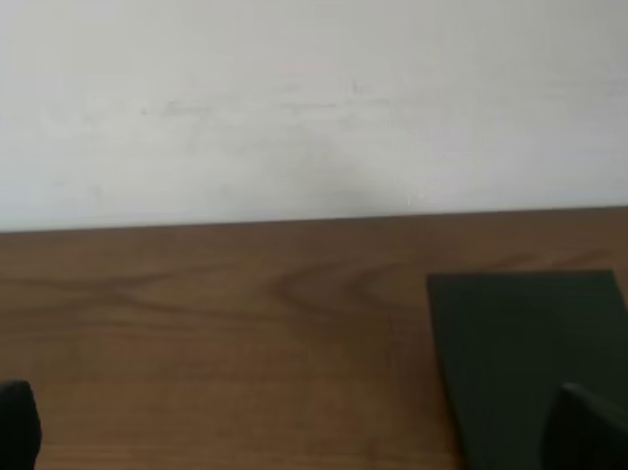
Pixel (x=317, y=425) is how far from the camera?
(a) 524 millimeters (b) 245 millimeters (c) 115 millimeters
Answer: (a) 524 millimeters
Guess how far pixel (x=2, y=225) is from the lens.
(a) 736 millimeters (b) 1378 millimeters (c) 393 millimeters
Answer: (a) 736 millimeters
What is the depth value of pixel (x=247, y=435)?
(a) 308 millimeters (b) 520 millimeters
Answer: (b) 520 millimeters
